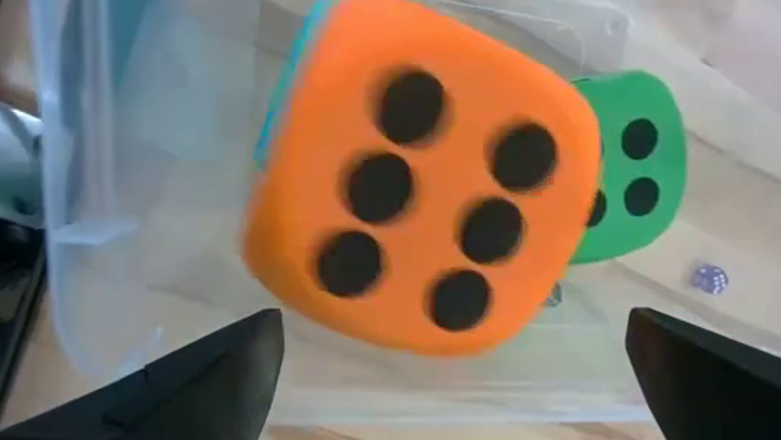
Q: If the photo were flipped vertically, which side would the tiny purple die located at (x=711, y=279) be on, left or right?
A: right
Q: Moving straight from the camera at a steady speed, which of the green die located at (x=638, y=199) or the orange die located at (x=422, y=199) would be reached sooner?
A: the orange die
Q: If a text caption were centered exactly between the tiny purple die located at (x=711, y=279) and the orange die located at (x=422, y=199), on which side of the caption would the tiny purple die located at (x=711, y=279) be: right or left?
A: right
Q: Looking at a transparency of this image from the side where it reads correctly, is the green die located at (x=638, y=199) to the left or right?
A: right
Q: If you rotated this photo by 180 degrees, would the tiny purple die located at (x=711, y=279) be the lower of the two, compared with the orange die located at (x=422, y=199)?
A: no
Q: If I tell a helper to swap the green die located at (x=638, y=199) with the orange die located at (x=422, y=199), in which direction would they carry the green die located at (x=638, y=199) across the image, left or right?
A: left
